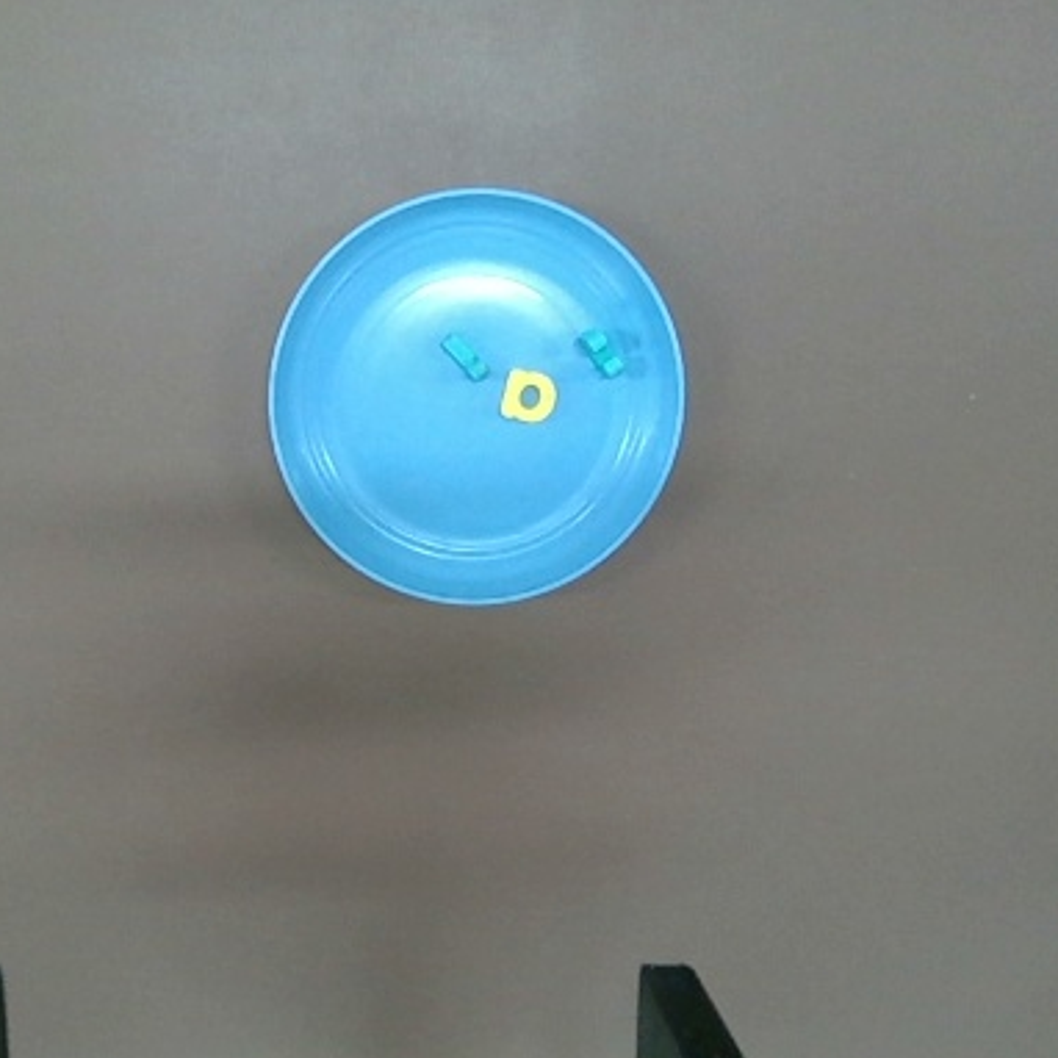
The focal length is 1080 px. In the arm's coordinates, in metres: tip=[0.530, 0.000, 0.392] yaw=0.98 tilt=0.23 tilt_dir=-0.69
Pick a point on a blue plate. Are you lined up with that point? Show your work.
Blue plate: at (402, 488)
Spot straight below the gripper: (389, 462)
Error right in the image: about 0.007 m
Error up in the image: about -0.014 m
Image right, in the arm's axes = (cos(yaw), sin(yaw)) = (cos(0.98), sin(0.98)) = (0.557, 0.830)
Image up, in the arm's axes = (-sin(yaw), cos(yaw)) = (-0.830, 0.557)
Move = error right * image right + error up * image up = 0.007 * (0.557, 0.830) + (-0.014) * (-0.830, 0.557) = (0.016, -0.002) m
Target = tip + move = (0.530, 0.000) + (0.016, -0.002) = (0.546, -0.002) m
Distance to move = sqrt(0.016^2 + (-0.002)^2) = 0.016 m
Lined up (within 0.02 m)? 0.016 < 0.02, so yes
